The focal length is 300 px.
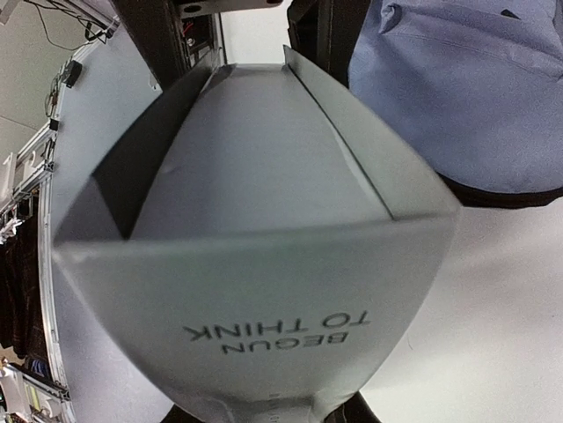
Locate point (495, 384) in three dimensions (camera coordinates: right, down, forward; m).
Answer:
(0.227, 0.177, 0.220)

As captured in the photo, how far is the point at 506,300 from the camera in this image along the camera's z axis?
0.233m

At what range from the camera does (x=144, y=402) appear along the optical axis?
38.0 cm

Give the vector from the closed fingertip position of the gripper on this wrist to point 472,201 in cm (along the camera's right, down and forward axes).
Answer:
(16.3, -6.0, 12.4)

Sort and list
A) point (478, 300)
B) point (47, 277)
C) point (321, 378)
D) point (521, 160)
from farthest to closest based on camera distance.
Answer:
point (47, 277)
point (478, 300)
point (521, 160)
point (321, 378)

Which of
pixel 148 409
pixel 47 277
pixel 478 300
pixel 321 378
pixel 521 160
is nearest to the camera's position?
pixel 321 378

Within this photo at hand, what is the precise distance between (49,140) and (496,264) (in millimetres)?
918

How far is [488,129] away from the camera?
0.231 m

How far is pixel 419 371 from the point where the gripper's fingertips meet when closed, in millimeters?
245

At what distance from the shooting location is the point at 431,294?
0.268m

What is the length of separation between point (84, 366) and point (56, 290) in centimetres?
17.6

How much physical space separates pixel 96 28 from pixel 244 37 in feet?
1.540

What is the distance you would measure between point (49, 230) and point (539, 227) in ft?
2.794

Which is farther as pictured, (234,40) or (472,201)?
(234,40)

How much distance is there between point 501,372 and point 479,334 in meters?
0.053

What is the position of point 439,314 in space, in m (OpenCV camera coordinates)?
(0.163, 0.101, 0.260)

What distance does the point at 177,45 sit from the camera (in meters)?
0.086

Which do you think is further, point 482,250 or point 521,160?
point 482,250

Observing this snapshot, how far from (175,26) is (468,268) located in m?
0.306

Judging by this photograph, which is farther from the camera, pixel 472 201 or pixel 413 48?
pixel 413 48

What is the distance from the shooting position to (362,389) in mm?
277

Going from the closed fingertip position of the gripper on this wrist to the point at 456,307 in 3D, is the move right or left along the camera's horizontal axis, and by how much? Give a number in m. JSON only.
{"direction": "right", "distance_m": 0.177}

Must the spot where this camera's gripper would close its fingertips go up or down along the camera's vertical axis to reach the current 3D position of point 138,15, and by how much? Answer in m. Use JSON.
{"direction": "up", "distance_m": 0.113}

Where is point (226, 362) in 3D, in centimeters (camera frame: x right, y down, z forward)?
(-0.8, 2.5, 4.6)

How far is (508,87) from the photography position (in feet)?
0.762

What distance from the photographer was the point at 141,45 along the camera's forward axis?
8.1 cm

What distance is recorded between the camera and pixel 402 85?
0.265m
